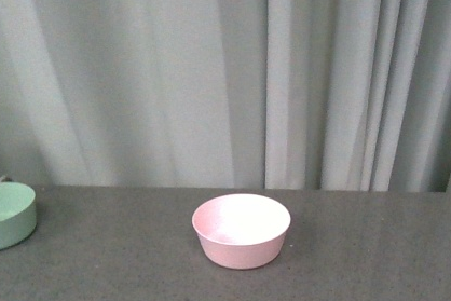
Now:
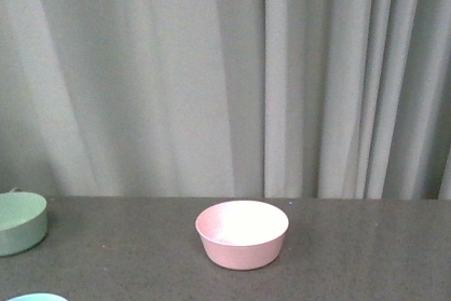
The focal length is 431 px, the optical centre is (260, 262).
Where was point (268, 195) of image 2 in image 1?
[268, 186]
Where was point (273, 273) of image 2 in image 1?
[274, 273]
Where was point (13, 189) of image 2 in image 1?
[1, 178]
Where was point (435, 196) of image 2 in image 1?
[443, 189]
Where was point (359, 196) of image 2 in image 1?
[365, 188]
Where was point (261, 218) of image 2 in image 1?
[261, 214]
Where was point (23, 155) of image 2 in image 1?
[11, 142]
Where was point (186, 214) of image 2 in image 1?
[182, 206]
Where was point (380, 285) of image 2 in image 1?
[386, 287]
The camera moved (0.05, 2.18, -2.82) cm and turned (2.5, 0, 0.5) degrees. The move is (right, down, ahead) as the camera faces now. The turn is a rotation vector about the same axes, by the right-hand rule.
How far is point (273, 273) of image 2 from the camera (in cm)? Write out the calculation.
In image 1: (274, 273)
Lens distortion: small
With the camera's turn undone = (274, 273) rotated by (-2.5, 0, -0.5) degrees = (274, 292)
Shift in y = 292 − 273 = 19 px
Pixels from centre = 292 − 262 = 30 px
Depth = (focal length × move down − pixels from centre × move ahead) ÷ shift = (431 × 2.18 − 30 × (-2.82)) ÷ 19 = (939.58 − (-84.6)) ÷ 19 = 1024.18 ÷ 19 = 53.9 cm
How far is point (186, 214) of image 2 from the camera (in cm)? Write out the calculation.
In image 1: (182, 206)
Lens distortion: small
With the camera's turn undone = (182, 206) rotated by (-2.5, 0, -0.5) degrees = (182, 226)
Shift in y = 226 − 214 = 12 px
Pixels from centre = 226 − 262 = -36 px
Depth = (focal length × move down − pixels from centre × move ahead) ÷ shift = (431 × 2.18 − (-36) × (-2.82)) ÷ 12 = (939.58 − 101.52) ÷ 12 = 838.06 ÷ 12 = 69.8 cm
